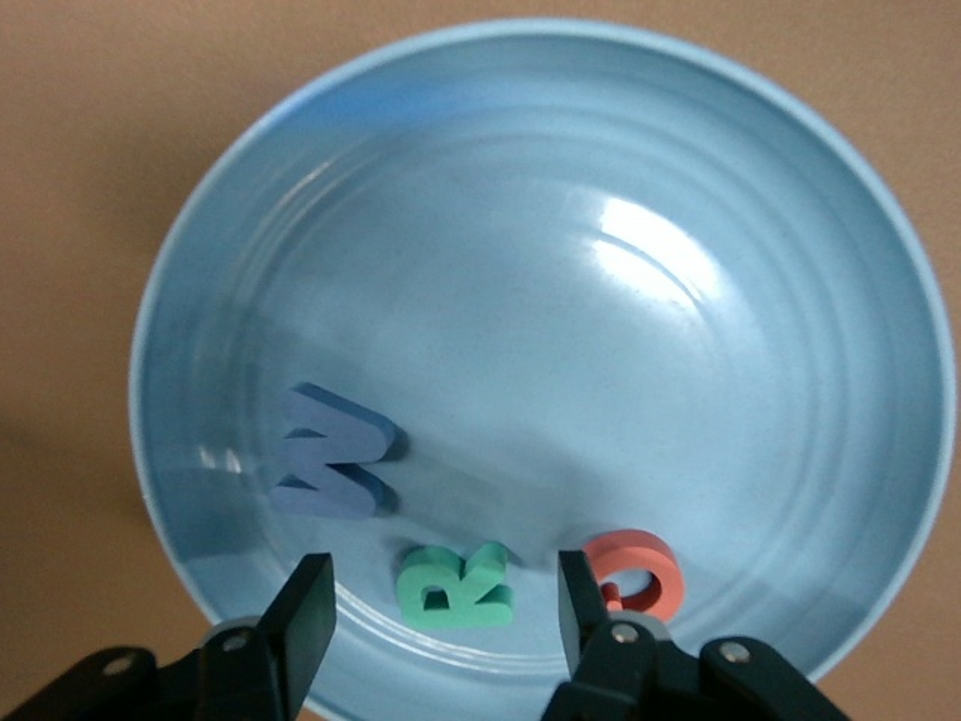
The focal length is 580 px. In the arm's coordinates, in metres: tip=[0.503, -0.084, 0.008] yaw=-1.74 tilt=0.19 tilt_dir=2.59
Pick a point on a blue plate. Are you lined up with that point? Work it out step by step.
Blue plate: at (601, 329)
Going straight down, the gripper lands at: (446, 565)
Error right in the image: about 0.042 m
Error up in the image: about 0.069 m
Image right, in the arm's axes = (cos(yaw), sin(yaw)) = (cos(-1.74), sin(-1.74)) = (-0.168, -0.986)
Image up, in the arm's axes = (-sin(yaw), cos(yaw)) = (0.986, -0.168)
Move = error right * image right + error up * image up = 0.042 * (-0.168, -0.986) + 0.069 * (0.986, -0.168) = (0.061, -0.053) m
Target = tip + move = (0.503, -0.084) + (0.061, -0.053) = (0.564, -0.137) m
Distance to move = sqrt(0.061^2 + (-0.053)^2) = 0.081 m
Lined up (within 0.02 m)? 0.081 >= 0.02, so no
